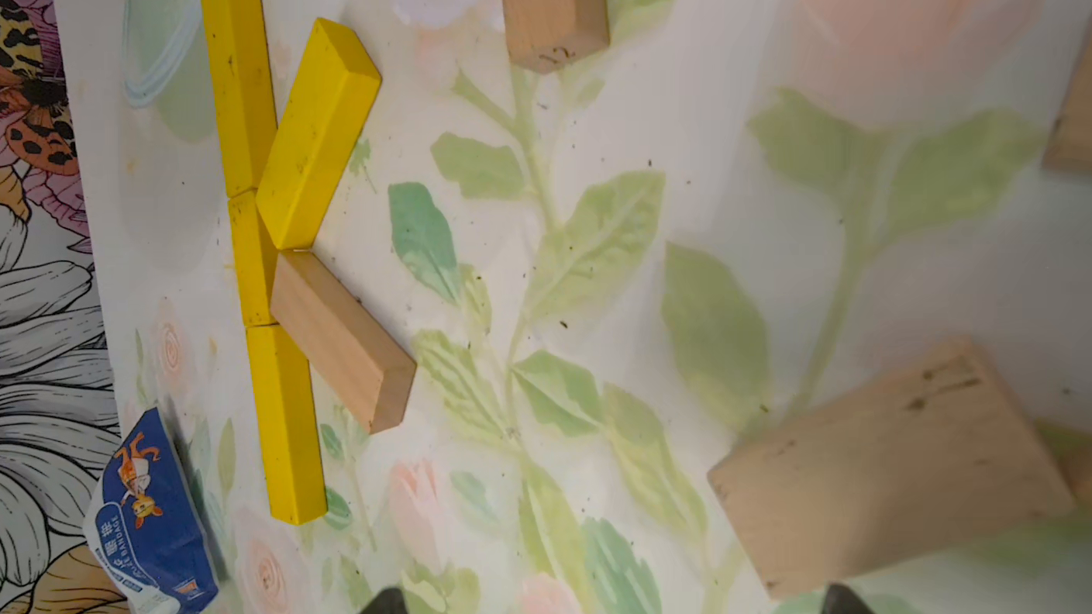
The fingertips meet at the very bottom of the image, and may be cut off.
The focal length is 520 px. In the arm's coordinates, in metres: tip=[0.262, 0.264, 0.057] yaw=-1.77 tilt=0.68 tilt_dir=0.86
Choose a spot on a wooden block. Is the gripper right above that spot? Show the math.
Wooden block: pixel (912, 467)
Where the gripper would land: (709, 510)
Gap right in the image ≈ 0.042 m
Gap up in the image ≈ 0.021 m
Image right, in the arm's axes = (cos(yaw), sin(yaw)) = (cos(-1.77), sin(-1.77)) = (-0.198, -0.980)
Image up, in the arm's axes = (-sin(yaw), cos(yaw)) = (0.980, -0.198)
Move = gap right × image right + gap up × image up = 0.042 × (-0.198, -0.980) + 0.021 × (0.980, -0.198) = (0.012, -0.045) m
Target = tip + move = (0.262, 0.264) + (0.012, -0.045) = (0.274, 0.219) m
Length of the move = √(0.012² + (-0.045)²) = 0.047 m
Lined up (within 0.02 m)? 0.047 ≥ 0.02, so no
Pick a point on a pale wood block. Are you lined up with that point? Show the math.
Pale wood block: pixel (343, 340)
Where the gripper would land: (709, 510)
Gap right in the image ≈ -0.159 m
Gap up in the image ≈ 0.019 m
Image right, in the arm's axes = (cos(yaw), sin(yaw)) = (cos(-1.77), sin(-1.77)) = (-0.198, -0.980)
Image up, in the arm's axes = (-sin(yaw), cos(yaw)) = (0.980, -0.198)
Move = gap right × image right + gap up × image up = -0.159 × (-0.198, -0.980) + 0.019 × (0.980, -0.198) = (0.050, 0.152) m
Target = tip + move = (0.262, 0.264) + (0.050, 0.152) = (0.312, 0.416) m
Length of the move = √(0.050² + 0.152²) = 0.160 m
Lined up (within 0.02 m)? 0.160 ≥ 0.02, so no
